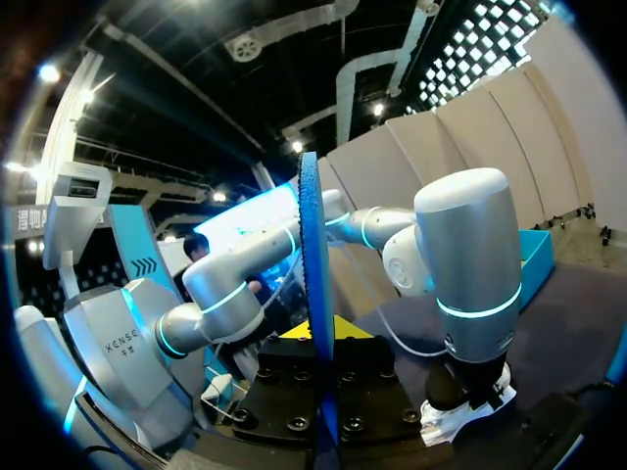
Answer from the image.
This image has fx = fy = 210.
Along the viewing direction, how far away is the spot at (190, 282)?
0.341 m.
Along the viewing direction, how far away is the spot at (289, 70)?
2.802 m.
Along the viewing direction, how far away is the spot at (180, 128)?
2.705 m.
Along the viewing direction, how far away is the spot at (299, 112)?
4.159 m.
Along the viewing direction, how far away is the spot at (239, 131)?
3.781 m.
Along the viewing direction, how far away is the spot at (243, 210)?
1.790 m.
